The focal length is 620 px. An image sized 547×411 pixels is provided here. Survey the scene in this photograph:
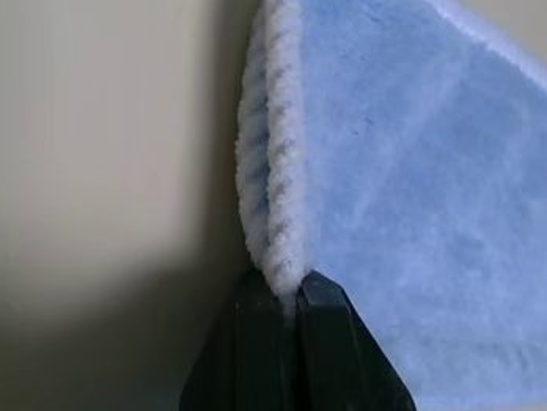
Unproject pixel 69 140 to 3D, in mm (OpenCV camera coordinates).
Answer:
(-37, -12, 111)

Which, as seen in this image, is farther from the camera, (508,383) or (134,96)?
(508,383)

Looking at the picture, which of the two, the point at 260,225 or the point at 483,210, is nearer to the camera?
the point at 260,225

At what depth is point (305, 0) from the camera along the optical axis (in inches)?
4.91

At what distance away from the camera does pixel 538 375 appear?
0.190m

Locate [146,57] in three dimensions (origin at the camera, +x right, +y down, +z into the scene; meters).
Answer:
(-0.026, -0.030, 0.125)

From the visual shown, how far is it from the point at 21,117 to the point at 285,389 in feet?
0.210

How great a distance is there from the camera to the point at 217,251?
13.7 centimetres

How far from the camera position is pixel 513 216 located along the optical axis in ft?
0.583

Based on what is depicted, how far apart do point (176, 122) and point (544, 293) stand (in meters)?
0.127

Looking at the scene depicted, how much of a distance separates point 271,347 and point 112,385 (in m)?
0.044

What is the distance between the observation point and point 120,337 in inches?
4.68

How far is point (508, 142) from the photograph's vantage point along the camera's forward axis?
17.8 cm

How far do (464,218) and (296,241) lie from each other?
68 millimetres

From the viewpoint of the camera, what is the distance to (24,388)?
10.5 centimetres

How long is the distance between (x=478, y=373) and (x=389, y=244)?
0.170 ft

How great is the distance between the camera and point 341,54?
0.133m

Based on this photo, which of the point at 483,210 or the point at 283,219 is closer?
the point at 283,219

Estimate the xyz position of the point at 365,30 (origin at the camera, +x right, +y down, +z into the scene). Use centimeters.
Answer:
(2.0, -3.8, 13.8)

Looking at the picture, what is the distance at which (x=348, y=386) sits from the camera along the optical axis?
84 mm
